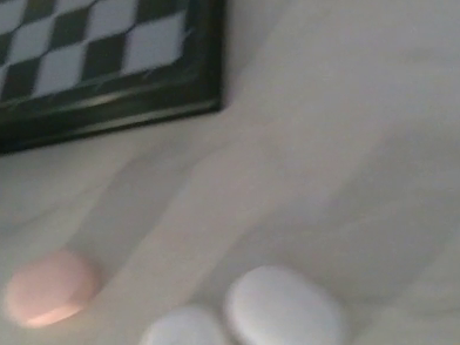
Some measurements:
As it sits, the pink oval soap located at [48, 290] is 2.6 cm tall.
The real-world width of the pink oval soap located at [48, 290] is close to 4.1 cm.
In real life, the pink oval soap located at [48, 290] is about 6.2 cm long.
